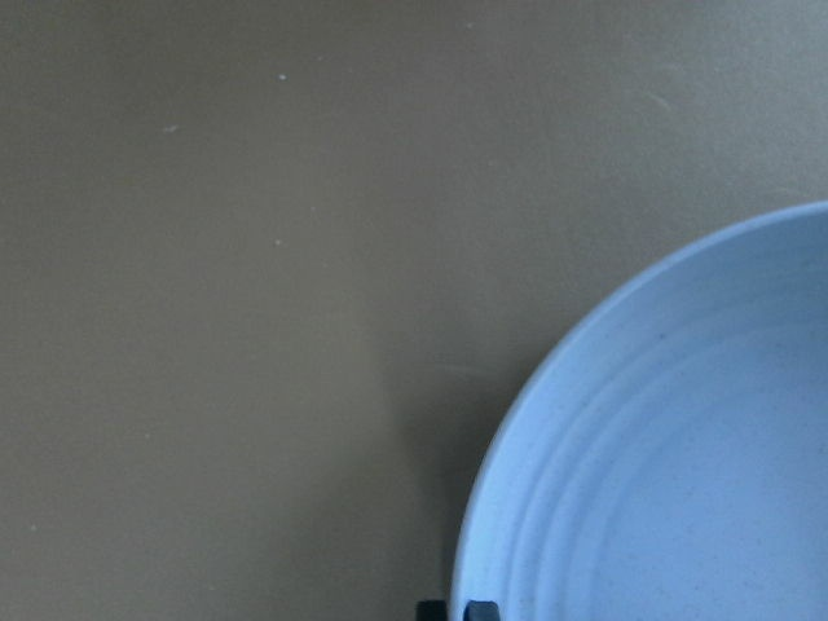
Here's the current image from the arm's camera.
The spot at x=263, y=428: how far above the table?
approx. 0 millimetres
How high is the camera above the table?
approx. 163 millimetres
